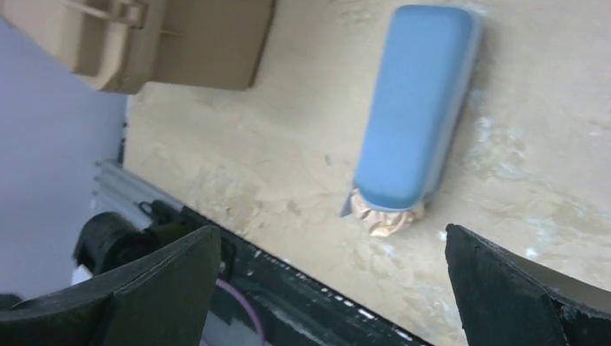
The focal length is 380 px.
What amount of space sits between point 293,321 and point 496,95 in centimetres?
34.0

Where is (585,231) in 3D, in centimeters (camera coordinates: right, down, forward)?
(21.9, 4.6, 27.8)

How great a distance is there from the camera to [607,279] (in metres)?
0.269

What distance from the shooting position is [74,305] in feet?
0.245

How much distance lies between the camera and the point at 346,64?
409 millimetres

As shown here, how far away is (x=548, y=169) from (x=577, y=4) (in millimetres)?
127

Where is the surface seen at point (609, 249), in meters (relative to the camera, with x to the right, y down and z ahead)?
(0.232, 0.058, 0.268)

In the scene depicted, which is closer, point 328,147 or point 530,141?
point 530,141

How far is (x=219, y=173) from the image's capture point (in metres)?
0.545

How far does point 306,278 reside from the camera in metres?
0.452

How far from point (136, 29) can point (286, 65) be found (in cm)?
17.6

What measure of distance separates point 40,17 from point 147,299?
13.93 inches

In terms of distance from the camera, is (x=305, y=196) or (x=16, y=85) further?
(x=16, y=85)

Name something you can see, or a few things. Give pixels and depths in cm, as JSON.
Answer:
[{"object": "sleeve", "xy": [417, 102], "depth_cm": 30.4}]

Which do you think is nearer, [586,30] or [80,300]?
[80,300]

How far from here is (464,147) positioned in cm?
33.4

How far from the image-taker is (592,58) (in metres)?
0.273

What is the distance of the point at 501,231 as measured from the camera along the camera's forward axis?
316 mm
